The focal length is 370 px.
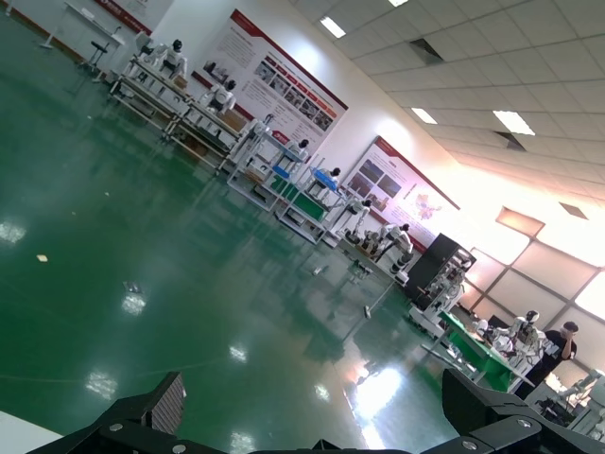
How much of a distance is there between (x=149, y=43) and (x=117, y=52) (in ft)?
2.159

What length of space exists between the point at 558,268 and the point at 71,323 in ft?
28.742

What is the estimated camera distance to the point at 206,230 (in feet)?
12.592

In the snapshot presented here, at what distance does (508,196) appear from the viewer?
334.08 inches

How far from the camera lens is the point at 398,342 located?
4.980m

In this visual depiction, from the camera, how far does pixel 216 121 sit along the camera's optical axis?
6.424 m

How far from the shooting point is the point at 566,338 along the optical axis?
5680 millimetres

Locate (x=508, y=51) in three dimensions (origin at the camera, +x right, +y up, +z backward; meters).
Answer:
(2.513, 2.100, -4.433)

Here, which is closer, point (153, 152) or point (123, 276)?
point (123, 276)

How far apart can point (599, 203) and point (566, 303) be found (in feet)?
6.886

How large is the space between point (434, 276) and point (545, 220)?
2.777 m

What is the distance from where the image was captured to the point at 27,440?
0.440 m

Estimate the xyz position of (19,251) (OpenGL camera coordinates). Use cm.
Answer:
(-135.9, -12.4, -177.6)

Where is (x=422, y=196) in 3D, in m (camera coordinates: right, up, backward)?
(2.736, 0.655, -8.316)

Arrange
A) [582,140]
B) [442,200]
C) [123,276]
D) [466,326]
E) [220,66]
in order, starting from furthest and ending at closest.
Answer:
1. [442,200]
2. [220,66]
3. [466,326]
4. [582,140]
5. [123,276]

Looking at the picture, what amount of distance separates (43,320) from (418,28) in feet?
18.392

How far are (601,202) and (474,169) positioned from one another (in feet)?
8.869

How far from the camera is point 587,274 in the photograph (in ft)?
23.881

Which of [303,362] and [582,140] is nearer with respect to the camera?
[303,362]

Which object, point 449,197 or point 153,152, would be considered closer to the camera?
point 153,152

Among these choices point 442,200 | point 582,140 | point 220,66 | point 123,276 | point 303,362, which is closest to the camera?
point 123,276

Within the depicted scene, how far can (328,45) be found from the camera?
7688 millimetres

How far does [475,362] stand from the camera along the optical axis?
17.648ft
